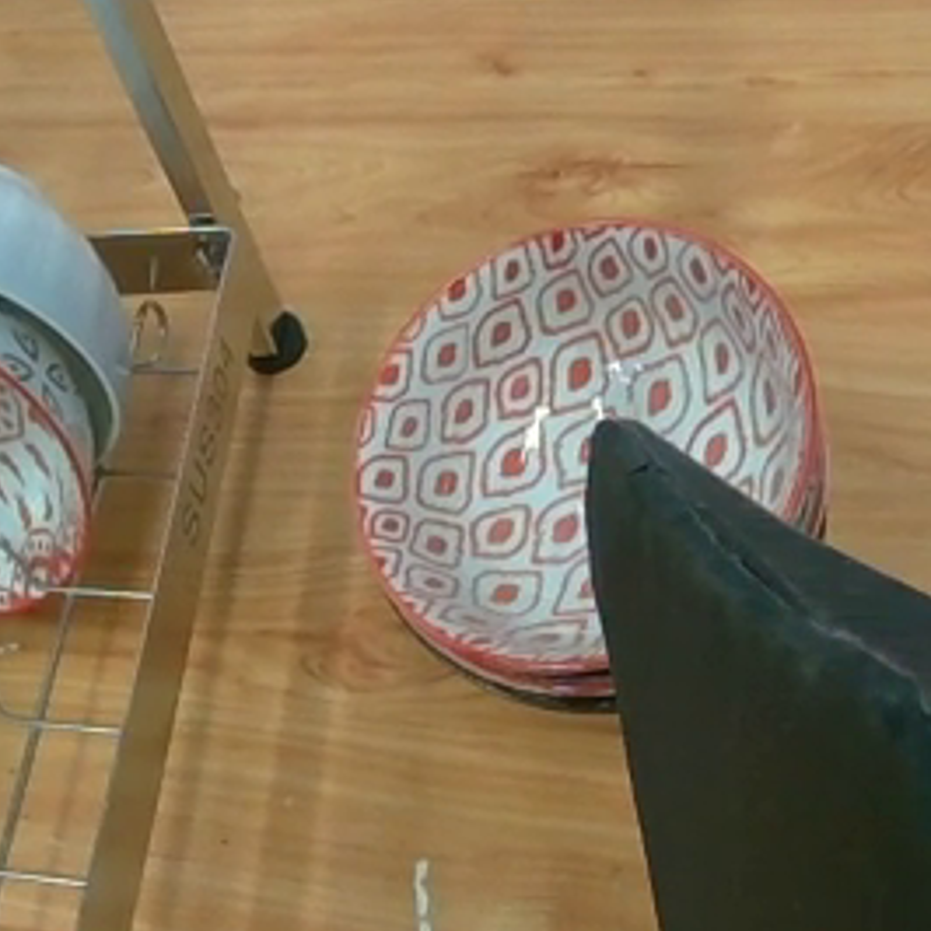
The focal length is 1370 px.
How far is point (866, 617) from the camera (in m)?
0.091
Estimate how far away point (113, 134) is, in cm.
57.7
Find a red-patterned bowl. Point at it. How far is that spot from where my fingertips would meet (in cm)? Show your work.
Where the fingertips would meet: pixel (259, 453), depth ≈ 14.9 cm
Red-patterned bowl: pixel (582, 327), depth ≈ 37.7 cm
Forward = object depth - fingertip depth = 37.7 - 14.9 = 22.8 cm
Right of the fingertips ≈ 8.0 cm
Down from the fingertips ≈ -0.5 cm
Distance = sqrt(forward^2 + right^2 + down^2) = sqrt(22.8^2 + 8.0^2 + (-0.5)^2) = 24.2 cm
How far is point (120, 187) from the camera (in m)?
0.554
